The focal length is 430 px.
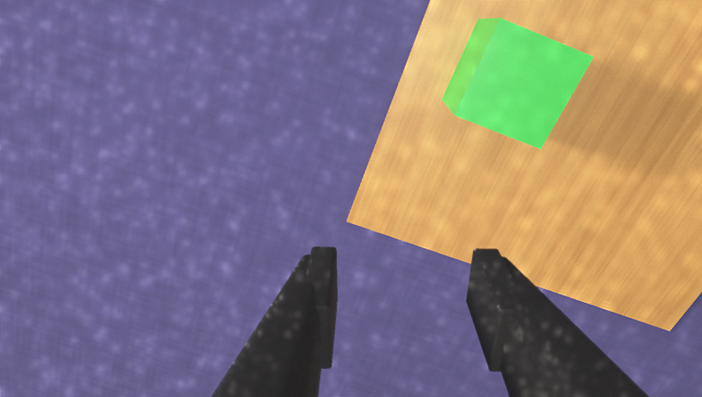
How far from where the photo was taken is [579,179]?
0.221m

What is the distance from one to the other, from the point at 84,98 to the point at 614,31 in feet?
0.858

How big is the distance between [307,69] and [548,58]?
10.8 cm

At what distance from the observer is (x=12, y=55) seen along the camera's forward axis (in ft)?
0.711

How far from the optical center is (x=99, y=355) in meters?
0.291

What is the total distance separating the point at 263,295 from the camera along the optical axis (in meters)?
0.263

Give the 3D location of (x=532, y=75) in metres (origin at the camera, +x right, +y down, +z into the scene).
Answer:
(0.071, -0.048, 0.166)

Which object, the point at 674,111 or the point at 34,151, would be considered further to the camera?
the point at 34,151

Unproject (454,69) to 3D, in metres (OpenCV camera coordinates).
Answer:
(0.050, -0.062, 0.204)

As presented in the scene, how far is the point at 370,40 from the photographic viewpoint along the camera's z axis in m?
0.203

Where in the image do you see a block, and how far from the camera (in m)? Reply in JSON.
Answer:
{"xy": [514, 80], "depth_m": 0.167}

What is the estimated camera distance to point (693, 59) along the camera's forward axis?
0.643ft

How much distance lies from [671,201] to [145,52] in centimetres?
27.9

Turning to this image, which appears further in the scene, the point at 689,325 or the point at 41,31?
the point at 689,325

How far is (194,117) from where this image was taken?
22.3 cm

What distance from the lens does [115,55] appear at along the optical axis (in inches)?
8.40

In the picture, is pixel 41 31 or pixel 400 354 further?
pixel 400 354

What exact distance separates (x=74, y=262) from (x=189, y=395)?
0.120 metres
